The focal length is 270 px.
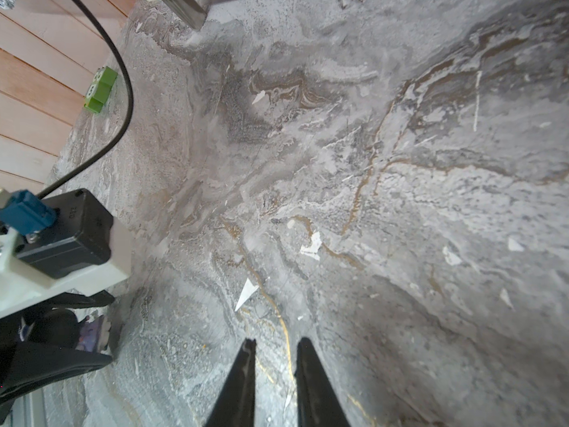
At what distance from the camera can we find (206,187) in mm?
208

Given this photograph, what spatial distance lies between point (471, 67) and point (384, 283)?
0.098 metres

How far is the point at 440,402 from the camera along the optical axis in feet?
0.321

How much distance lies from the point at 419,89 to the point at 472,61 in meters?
0.023

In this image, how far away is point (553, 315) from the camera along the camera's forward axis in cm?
8.8

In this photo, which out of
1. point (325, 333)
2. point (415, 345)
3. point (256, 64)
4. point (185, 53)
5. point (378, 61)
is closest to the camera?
point (415, 345)

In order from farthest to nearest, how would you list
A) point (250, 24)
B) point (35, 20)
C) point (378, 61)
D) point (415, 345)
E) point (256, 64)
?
1. point (35, 20)
2. point (250, 24)
3. point (256, 64)
4. point (378, 61)
5. point (415, 345)

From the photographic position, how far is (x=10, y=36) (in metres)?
0.463

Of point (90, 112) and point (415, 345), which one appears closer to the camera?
point (415, 345)

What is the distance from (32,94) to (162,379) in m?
0.627

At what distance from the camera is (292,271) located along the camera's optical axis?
145 millimetres

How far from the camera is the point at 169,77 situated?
30.7 cm

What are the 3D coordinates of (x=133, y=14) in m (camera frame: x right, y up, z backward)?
(-0.285, 0.349, -0.481)

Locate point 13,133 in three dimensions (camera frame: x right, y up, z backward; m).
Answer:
(-0.544, 0.150, -0.516)

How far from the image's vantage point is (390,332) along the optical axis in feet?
0.368

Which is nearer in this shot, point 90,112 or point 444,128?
point 444,128

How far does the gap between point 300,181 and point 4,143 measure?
679 millimetres

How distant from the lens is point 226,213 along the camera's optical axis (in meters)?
0.187

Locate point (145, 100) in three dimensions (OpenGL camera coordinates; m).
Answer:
(-0.178, 0.135, -0.331)

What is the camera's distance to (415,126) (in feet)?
0.416

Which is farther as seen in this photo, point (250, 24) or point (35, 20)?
point (35, 20)

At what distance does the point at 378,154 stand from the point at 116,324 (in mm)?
243

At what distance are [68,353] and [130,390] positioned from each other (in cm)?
5.2
